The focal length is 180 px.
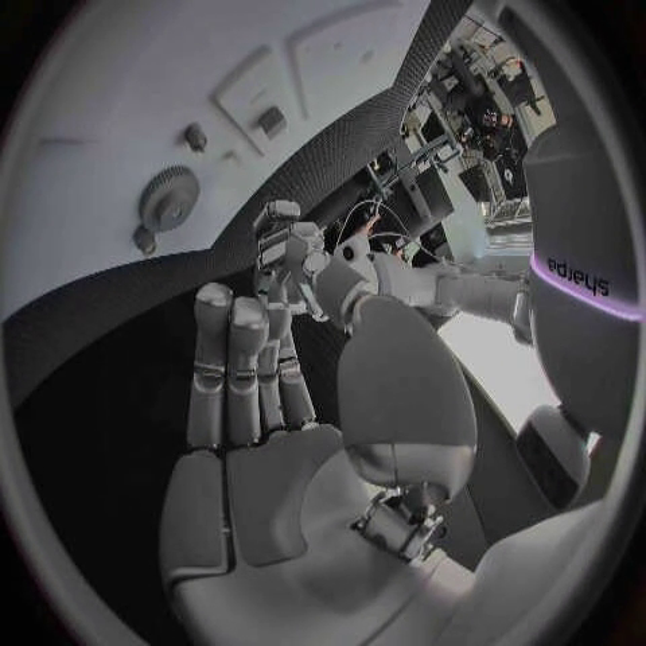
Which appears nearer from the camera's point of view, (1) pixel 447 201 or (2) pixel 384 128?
(2) pixel 384 128

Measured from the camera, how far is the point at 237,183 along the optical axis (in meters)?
0.195

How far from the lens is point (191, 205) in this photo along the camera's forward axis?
0.133 metres

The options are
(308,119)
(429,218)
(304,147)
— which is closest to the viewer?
(308,119)

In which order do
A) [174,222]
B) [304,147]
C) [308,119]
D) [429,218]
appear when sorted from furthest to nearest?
[429,218] → [304,147] → [308,119] → [174,222]

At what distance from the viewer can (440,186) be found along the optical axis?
907mm

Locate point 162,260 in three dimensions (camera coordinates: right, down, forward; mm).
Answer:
(-212, -68, 186)

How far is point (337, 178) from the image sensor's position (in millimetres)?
486

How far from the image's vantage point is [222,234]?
28.5cm

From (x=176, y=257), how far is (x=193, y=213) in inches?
3.22

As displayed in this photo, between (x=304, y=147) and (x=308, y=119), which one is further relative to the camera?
(x=304, y=147)

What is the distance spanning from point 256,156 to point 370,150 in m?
0.409

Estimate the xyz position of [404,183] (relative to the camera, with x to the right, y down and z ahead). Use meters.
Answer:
(0.532, -0.687, 0.918)

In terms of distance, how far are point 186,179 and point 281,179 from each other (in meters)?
0.204

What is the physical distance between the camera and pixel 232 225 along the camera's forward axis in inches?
11.29

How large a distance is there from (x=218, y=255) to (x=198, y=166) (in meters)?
0.245

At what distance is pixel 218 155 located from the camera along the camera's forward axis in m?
0.130

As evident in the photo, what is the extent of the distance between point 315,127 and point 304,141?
27mm

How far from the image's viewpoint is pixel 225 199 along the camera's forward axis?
20.4cm

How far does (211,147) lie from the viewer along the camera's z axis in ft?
0.378

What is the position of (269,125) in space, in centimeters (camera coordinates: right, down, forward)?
(-4.3, -14.0, 12.1)

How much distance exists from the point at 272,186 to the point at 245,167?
0.350 ft

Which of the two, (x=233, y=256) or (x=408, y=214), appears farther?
(x=408, y=214)
